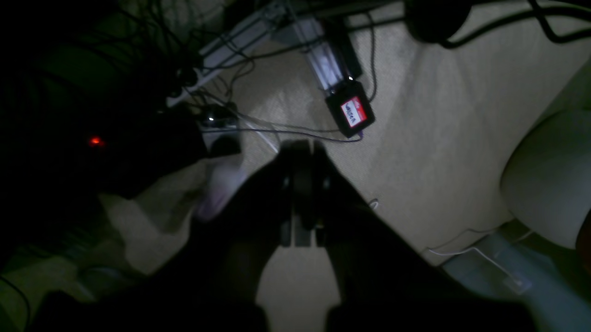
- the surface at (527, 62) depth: 25.0 cm
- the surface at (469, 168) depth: 30.7 cm
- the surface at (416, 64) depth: 22.0 cm
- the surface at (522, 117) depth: 28.6 cm
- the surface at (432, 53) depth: 21.9 cm
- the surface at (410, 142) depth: 26.2 cm
